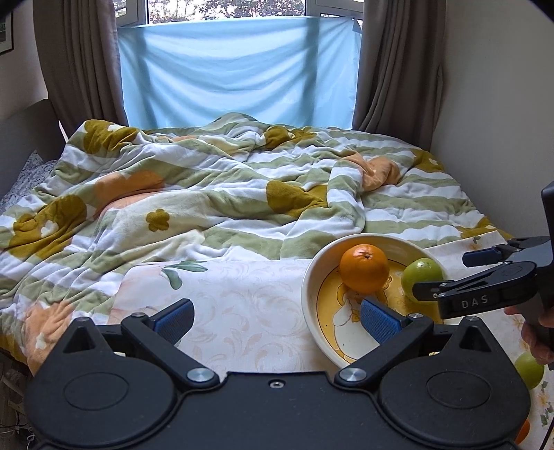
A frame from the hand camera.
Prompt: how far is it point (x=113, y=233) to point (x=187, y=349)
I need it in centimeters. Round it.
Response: 48 cm

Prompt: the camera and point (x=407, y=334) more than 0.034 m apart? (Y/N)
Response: Y

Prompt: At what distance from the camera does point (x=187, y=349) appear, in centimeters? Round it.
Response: 24 cm

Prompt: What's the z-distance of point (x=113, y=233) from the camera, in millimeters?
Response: 567 mm

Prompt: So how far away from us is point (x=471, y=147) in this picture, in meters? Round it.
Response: 0.84 m

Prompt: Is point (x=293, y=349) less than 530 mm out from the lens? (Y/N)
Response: Y

